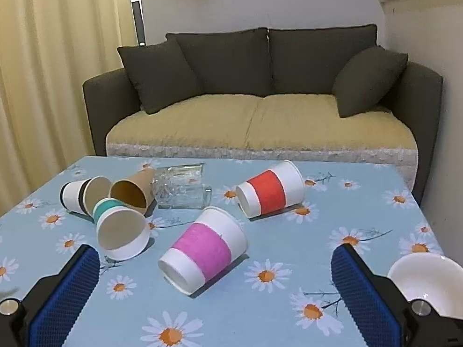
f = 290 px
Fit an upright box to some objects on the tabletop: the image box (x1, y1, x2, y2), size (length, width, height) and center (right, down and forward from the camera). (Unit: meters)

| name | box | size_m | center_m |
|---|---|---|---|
| white paper cup | [158, 207, 248, 295] | [0.096, 0.047, 0.068] | [-0.030, 0.098, 0.318] |

